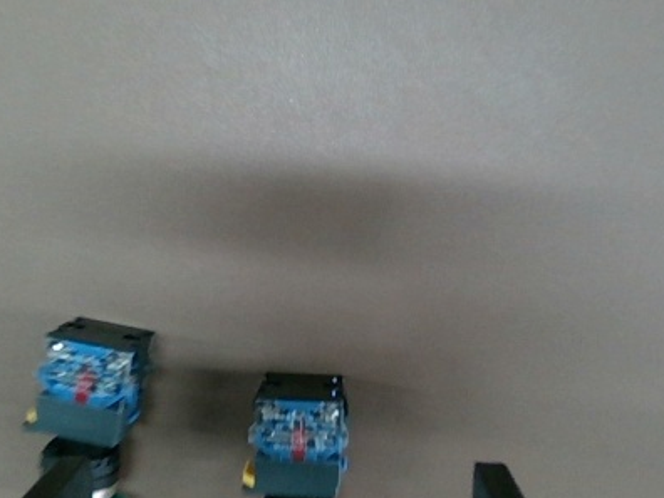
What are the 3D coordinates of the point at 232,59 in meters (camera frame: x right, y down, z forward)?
(-0.038, -0.072, 0.244)

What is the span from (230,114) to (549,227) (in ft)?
0.43

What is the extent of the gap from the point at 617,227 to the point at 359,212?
10.1cm

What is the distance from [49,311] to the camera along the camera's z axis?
0.863 ft

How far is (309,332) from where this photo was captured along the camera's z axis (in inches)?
10.34

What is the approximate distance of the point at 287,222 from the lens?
25.5 centimetres

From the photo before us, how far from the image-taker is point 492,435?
0.27 m

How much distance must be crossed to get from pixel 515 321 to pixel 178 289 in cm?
13.5

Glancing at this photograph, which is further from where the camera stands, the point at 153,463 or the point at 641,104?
the point at 153,463

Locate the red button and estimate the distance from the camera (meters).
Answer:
[295,485], 0.243 meters

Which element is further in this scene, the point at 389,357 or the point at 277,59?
the point at 389,357

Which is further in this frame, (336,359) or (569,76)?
(336,359)

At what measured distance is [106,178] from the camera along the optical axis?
253 mm

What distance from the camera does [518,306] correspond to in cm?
25.8

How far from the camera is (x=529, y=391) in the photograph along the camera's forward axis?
0.27m

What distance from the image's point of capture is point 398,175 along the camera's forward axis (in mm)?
250

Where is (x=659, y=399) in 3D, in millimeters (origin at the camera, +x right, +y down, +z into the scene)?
(134, 62, 264)

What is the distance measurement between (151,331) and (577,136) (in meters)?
0.18

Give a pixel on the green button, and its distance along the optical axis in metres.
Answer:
[91,416], 0.240 metres
